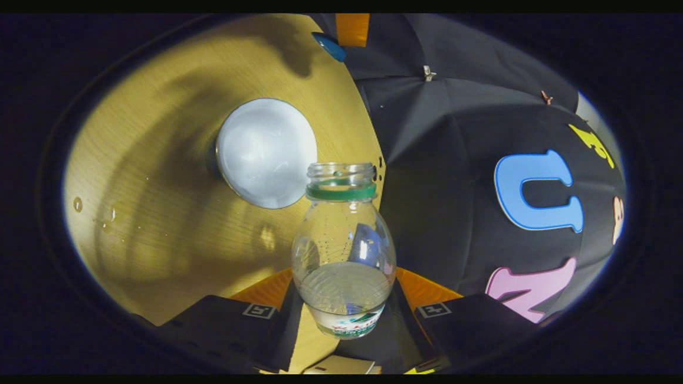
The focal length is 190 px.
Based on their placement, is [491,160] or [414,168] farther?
[414,168]

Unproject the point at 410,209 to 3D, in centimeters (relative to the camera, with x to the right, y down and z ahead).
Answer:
(21.1, 5.8, 54.2)

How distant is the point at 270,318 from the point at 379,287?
6.1 cm

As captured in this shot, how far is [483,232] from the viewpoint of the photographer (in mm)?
396

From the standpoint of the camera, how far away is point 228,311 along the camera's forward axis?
0.059 meters

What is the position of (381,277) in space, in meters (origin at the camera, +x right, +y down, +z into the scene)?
(0.022, 0.052, 0.090)

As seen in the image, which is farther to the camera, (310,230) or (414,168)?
(414,168)

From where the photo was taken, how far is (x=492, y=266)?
1.089 ft

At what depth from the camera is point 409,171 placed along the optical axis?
1.811 ft

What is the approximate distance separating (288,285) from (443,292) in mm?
92

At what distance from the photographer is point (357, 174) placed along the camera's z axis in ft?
0.283

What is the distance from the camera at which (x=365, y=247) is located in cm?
8.8

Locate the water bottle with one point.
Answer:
[343, 250]

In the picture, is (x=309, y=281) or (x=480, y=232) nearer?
(x=309, y=281)

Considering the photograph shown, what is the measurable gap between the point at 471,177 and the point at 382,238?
488 mm

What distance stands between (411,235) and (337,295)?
49.8 cm

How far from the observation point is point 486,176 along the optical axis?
1.328 feet

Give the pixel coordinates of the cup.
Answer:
(265, 151)

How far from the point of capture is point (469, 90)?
16.33 inches
